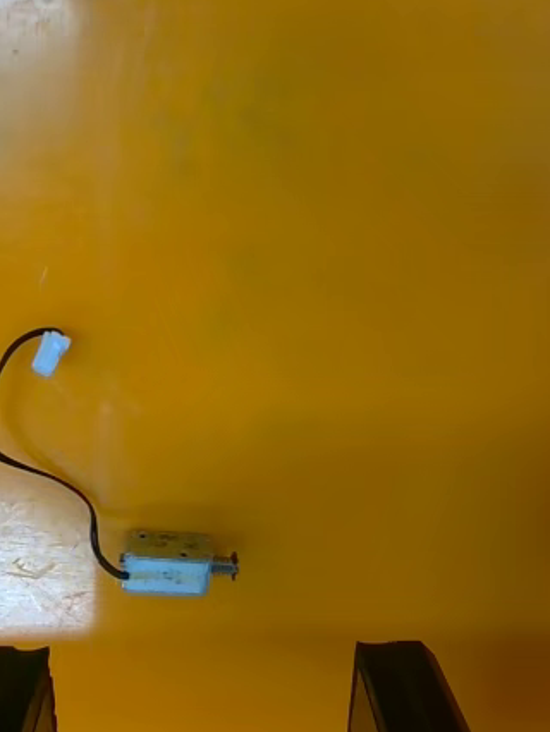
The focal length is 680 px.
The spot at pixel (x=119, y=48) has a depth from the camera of 12 cm.
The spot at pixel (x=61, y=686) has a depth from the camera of 18 cm.
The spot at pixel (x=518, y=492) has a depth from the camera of 17 cm.
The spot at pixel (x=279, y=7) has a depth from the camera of 12 cm.
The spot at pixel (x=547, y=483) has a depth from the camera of 17 cm.
